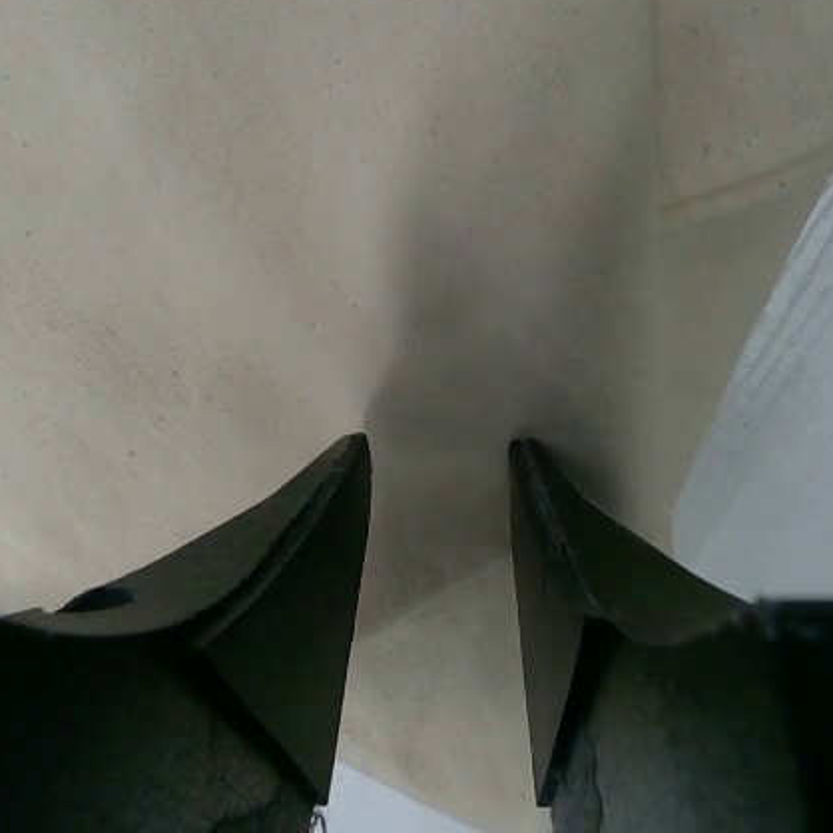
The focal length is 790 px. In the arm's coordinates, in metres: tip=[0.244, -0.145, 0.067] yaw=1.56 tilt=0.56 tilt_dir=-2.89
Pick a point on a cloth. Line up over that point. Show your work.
Cloth: at (236, 170)
Where the gripper would land: (446, 443)
Offset right in the picture ≈ -0.037 m
Offset up in the picture ≈ 0.052 m
Picture right, in the arm's axes = (cos(yaw), sin(yaw)) = (cos(1.56), sin(1.56)) = (0.011, 1.000)
Picture up, in the arm's axes = (-sin(yaw), cos(yaw)) = (-1.000, 0.011)
Move = offset right × picture right + offset up × picture up = -0.037 × (0.011, 1.000) + 0.052 × (-1.000, 0.011) = (-0.052, -0.036) m
Goal = tip + move = (0.244, -0.145) + (-0.052, -0.036) = (0.192, -0.181) m
Distance to move = √((-0.052)² + (-0.036)²) = 0.063 m
Lined up before the move (within 0.02 m)? 0.063 ≥ 0.02, so no
